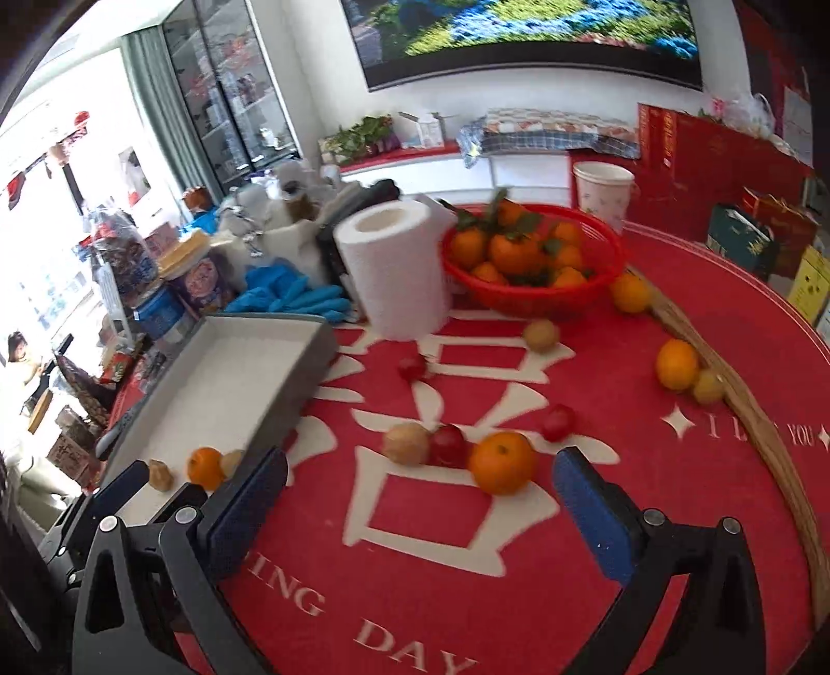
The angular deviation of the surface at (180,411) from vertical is 89°.
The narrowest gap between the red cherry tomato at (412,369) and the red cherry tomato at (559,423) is 9.2 cm.
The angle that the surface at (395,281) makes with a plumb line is 0°.
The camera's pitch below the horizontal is 41°.
